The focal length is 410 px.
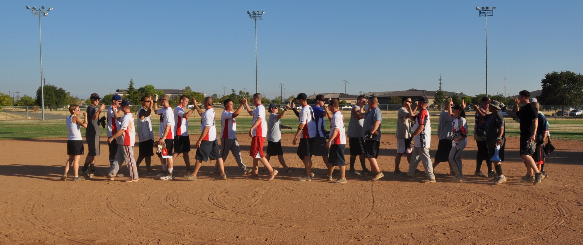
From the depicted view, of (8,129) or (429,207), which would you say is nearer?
(429,207)

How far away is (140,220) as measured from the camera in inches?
211

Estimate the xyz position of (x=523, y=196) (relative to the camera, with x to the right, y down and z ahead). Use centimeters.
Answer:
(370, 118, 659)

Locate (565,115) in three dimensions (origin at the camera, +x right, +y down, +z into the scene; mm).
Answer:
(29570, -754, 44562)

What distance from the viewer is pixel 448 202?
624 centimetres

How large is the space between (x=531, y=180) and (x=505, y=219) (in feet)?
8.80

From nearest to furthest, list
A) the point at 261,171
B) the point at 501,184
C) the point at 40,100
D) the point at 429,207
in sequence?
the point at 429,207 < the point at 501,184 < the point at 261,171 < the point at 40,100

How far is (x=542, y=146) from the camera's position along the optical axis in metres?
7.74

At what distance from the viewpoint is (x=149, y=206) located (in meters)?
6.09

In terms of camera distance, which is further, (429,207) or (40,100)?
(40,100)

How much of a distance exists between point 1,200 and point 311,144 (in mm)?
5219

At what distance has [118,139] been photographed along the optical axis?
7.80 meters

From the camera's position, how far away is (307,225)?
5164 mm

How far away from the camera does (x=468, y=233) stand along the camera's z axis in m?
4.79

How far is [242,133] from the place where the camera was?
69.1ft

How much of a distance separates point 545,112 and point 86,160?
172 feet

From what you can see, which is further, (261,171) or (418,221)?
(261,171)

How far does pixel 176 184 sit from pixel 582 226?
626 centimetres

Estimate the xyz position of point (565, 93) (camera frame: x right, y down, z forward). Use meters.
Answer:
(39.52, -4.12, 59.62)

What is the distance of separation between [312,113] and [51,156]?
8299 millimetres

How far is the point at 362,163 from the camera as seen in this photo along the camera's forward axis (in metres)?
8.66

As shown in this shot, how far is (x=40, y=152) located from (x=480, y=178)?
12.4 meters

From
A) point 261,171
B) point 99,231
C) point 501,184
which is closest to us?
point 99,231
